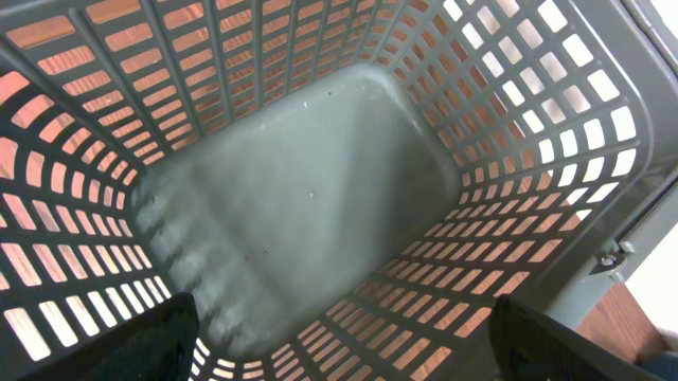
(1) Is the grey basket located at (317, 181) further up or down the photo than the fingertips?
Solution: In the photo, the grey basket located at (317, 181) appears further up.
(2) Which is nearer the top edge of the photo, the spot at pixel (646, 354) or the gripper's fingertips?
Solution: The gripper's fingertips are closer to the top edge than the spot at pixel (646, 354).
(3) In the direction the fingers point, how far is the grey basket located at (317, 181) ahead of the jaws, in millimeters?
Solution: 266 millimeters or so.
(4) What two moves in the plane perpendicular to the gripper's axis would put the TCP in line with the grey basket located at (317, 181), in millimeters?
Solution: Go 24 millimeters left and 81 millimeters down.
